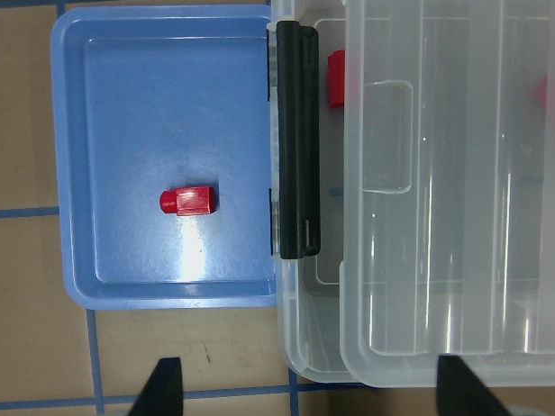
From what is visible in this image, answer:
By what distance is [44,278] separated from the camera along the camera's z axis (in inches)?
19.77

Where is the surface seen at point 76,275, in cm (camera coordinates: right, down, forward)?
(-22.9, 7.8, 47.7)

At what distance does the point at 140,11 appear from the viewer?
44.6cm

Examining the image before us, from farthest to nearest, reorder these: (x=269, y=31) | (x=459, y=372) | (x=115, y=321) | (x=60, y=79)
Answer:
1. (x=115, y=321)
2. (x=60, y=79)
3. (x=269, y=31)
4. (x=459, y=372)

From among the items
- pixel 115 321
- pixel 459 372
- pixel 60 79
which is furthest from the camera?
pixel 115 321

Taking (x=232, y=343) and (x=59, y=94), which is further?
(x=232, y=343)

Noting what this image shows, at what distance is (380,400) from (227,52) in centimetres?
45.7

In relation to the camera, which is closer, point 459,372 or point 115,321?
point 459,372

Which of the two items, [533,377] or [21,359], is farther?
[21,359]

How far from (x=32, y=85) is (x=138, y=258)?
23.5 cm

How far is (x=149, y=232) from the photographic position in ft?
1.633

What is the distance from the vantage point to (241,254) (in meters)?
0.501

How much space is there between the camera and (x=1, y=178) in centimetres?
49.2

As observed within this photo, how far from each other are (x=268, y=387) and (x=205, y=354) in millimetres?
87

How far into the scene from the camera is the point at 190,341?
0.508m

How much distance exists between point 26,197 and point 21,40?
7.15 inches

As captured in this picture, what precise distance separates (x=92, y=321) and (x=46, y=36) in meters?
0.338

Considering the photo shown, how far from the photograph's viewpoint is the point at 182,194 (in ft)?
1.539

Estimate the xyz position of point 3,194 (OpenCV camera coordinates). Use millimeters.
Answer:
(-324, -15, 494)

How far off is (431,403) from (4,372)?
0.527 meters

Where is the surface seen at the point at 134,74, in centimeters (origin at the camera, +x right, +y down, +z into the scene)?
(-16.4, -15.4, 48.2)

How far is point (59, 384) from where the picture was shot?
1.685 feet

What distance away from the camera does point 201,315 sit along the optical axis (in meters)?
0.505
